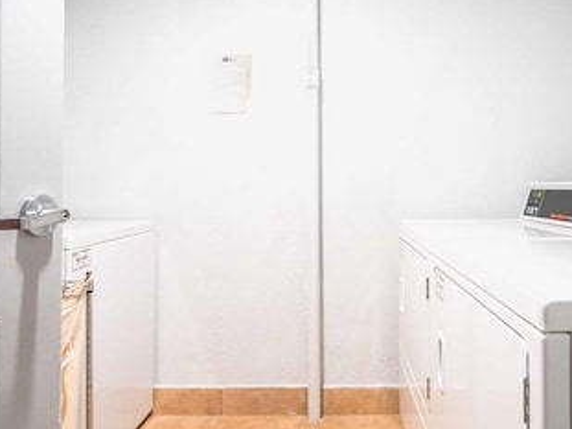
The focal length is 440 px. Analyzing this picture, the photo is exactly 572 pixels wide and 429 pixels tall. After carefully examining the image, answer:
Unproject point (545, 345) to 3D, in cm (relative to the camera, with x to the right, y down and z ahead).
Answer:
(35, 17, 57)

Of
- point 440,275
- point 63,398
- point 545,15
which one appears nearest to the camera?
point 440,275

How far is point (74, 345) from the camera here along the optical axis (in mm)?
1442

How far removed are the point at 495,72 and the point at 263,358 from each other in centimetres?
170

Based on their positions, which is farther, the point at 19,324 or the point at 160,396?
the point at 160,396

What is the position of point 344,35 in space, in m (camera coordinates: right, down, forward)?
(0.29, -0.84, 1.94)

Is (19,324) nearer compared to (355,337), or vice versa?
(19,324)

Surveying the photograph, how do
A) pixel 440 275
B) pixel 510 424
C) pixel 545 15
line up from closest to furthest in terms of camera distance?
pixel 510 424, pixel 440 275, pixel 545 15

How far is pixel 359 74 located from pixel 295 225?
76 centimetres

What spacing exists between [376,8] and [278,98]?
0.62 m

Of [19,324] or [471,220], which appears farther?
[471,220]

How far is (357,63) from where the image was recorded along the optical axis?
194cm

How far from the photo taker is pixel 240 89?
79.2 inches

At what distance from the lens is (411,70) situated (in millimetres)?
1921

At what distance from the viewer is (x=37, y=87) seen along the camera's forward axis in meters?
0.72

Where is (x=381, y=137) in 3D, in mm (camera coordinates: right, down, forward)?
(458, -368, 1964)

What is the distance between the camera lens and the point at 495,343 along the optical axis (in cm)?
74

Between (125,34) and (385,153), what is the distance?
1.32 m

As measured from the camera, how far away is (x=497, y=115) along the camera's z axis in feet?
6.19

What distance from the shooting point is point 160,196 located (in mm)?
2117

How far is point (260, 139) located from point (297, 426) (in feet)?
4.17

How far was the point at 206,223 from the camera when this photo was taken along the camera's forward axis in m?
2.11

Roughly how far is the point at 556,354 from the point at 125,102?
6.58ft
